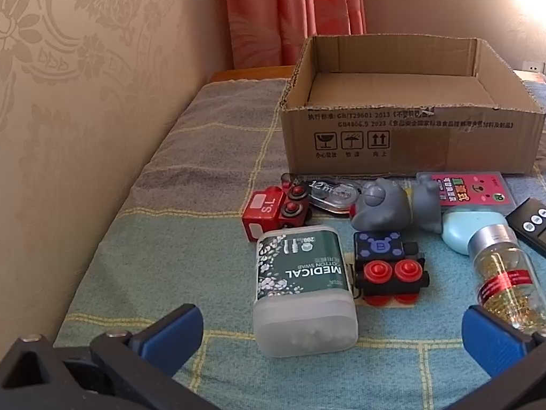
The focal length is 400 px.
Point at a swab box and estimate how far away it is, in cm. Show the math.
Position in the image: (303, 291)
Edges: (255, 296), (352, 285)
Size in the image = √((352 − 255)² + (296 − 285)²) = 98 px
True size ≈ 6.2 cm
Distance = focal length × true size / size in the image = 400 × 6.2 / 98 = 25.3 cm
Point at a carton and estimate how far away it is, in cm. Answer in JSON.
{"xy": [412, 112], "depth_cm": 33.8}
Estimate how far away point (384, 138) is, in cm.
35.8
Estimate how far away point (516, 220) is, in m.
0.325
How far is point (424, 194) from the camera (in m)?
0.306
